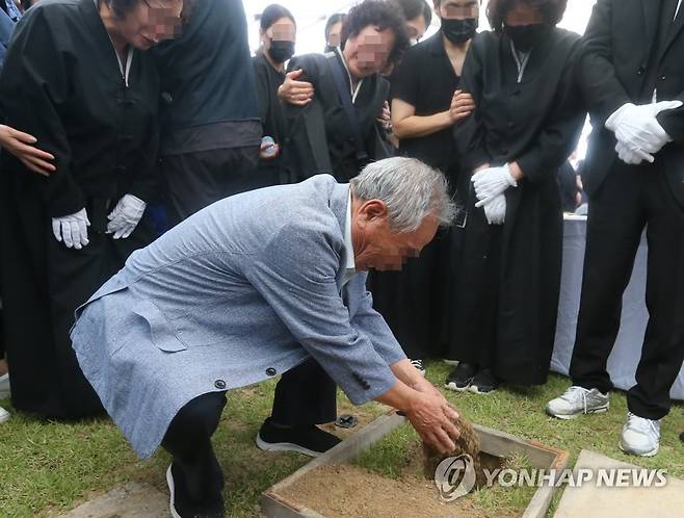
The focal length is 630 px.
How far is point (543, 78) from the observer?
2.74m

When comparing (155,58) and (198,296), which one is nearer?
(198,296)

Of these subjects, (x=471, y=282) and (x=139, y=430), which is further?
(x=471, y=282)

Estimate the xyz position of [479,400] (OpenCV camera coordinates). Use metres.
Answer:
(0.65, 0.66, 2.94)

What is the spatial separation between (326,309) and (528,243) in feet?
4.89

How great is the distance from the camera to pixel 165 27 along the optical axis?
2.27 m

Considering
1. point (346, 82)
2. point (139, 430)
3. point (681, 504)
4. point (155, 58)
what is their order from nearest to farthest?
point (139, 430)
point (681, 504)
point (155, 58)
point (346, 82)

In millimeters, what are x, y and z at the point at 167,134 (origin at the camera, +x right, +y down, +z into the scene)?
(-730, -521, 2631)

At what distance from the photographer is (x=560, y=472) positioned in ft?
6.88

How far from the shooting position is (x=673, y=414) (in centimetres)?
290

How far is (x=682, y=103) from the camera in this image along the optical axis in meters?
2.23

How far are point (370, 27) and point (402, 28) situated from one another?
0.17m

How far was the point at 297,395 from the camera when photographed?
231 centimetres

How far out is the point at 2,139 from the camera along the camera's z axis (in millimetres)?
2303

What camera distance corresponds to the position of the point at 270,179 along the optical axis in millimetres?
3434

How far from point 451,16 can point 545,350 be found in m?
1.69

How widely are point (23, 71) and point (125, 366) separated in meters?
1.20

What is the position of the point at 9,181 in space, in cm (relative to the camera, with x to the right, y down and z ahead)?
(-133, -31, 252)

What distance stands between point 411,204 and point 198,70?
1.36 meters

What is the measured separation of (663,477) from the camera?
2.18 metres

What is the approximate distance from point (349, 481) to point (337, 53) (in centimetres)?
208

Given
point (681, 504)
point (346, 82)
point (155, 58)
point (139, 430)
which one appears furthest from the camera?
point (346, 82)

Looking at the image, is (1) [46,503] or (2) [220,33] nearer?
(1) [46,503]
